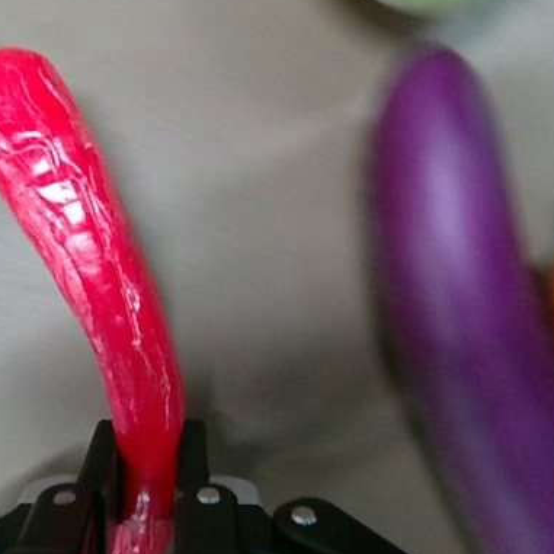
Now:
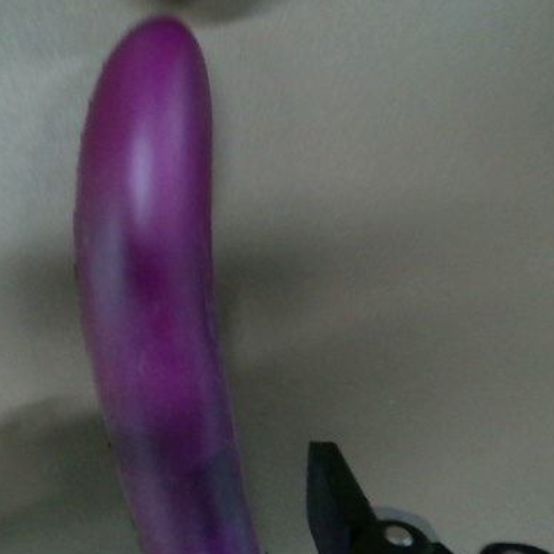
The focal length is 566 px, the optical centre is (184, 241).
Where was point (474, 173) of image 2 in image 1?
out of view
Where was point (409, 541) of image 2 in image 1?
on the gripper
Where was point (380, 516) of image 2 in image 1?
on the gripper
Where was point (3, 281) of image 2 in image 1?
[303, 336]
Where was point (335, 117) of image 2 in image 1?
out of view
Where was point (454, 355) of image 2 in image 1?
out of view
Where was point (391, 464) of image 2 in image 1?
out of view
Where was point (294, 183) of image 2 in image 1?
out of view
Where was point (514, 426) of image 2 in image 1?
out of view
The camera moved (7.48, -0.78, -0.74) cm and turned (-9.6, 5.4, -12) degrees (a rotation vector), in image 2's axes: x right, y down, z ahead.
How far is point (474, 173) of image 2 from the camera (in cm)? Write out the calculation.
Match in image 1: out of view, so can't triangulate
Estimated depth ~ 21.2 cm
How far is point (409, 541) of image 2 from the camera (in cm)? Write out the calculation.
Match in image 1: it moves with the camera, so can't triangulate
Estimated depth ~ 10.3 cm
